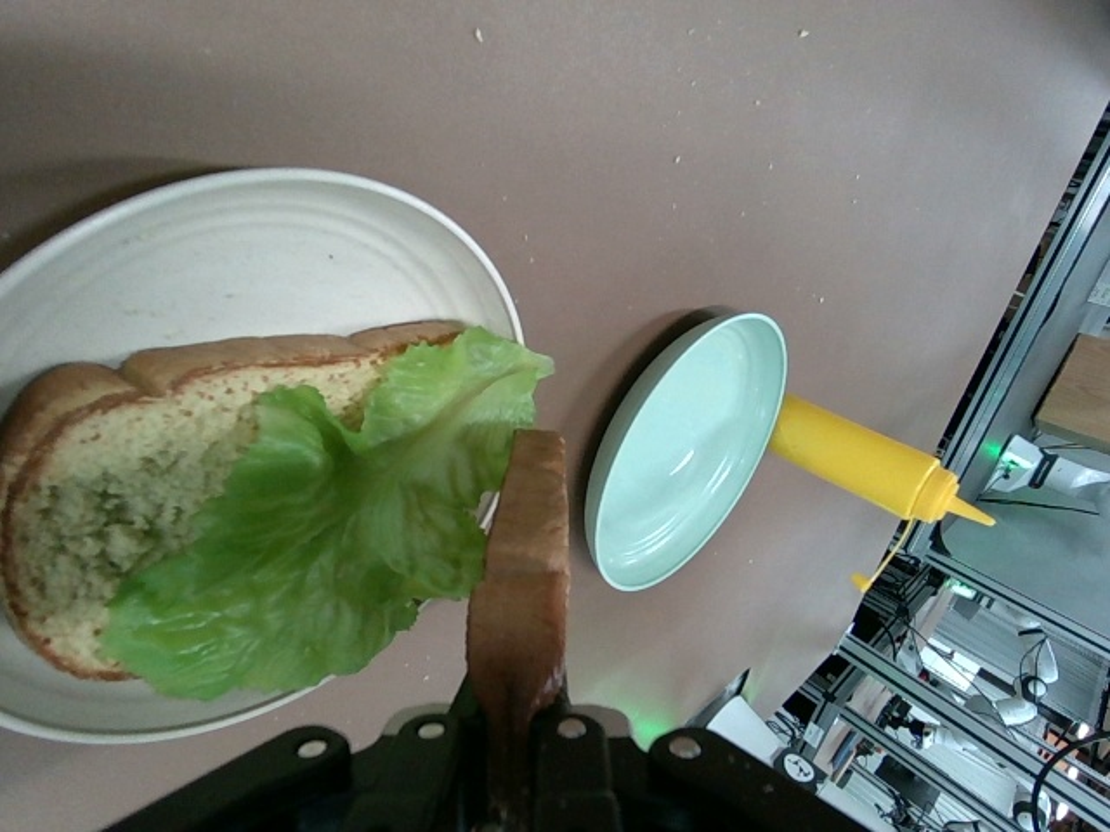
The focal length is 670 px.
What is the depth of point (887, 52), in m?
0.452
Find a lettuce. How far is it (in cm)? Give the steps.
Position in the image: (337, 527)
Opposite edges: (216, 696), (484, 331)
Span in the image = sqrt((484 - 216)^2 + (696 - 331)^2) = 453 px
Real span ≈ 15.6 cm
Distance = focal length * real span / span in the image = 670 * 15.6 / 453 = 23.1 cm
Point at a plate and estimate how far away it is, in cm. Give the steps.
Position in the image: (687, 434)
Opposite edges: (608, 583), (753, 315)
Span in the image = sqrt((753 - 608)^2 + (583 - 315)^2) = 305 px
Real span ≈ 19.8 cm
Distance = focal length * real span / span in the image = 670 * 19.8 / 305 = 43.5 cm
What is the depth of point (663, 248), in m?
0.363
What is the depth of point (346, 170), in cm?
21.8
